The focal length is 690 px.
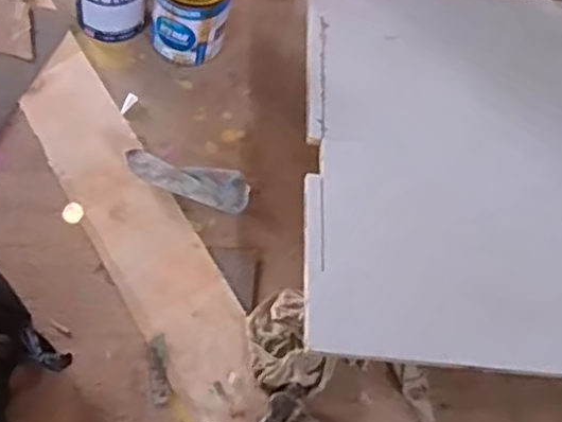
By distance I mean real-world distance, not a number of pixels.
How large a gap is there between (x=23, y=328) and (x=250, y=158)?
0.382 m

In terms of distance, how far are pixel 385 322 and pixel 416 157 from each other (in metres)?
0.224

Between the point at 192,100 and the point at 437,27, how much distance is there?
1.150ft

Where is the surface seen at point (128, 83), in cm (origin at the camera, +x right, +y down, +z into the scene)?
(-21.8, -18.4, 97.5)

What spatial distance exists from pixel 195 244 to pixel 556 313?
1.445 ft

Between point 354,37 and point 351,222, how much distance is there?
0.916ft

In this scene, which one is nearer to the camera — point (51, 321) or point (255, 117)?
point (51, 321)

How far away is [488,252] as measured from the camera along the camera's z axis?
88.1cm

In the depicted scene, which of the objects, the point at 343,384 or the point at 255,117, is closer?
the point at 343,384

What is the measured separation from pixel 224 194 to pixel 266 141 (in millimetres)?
115

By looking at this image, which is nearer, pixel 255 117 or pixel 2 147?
pixel 2 147

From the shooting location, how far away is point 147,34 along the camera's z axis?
1017mm

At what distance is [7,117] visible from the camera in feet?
2.979

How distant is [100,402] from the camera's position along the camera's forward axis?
0.791 m

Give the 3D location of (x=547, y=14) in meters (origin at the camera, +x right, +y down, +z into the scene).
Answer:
(0.361, -0.269, 1.005)

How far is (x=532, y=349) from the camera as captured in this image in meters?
0.847

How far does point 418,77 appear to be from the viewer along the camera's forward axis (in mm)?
951

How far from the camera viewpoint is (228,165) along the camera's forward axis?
3.141 ft

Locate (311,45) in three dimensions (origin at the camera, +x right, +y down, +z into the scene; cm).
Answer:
(4.1, -23.2, 98.2)

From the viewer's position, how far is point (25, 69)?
95.1 cm
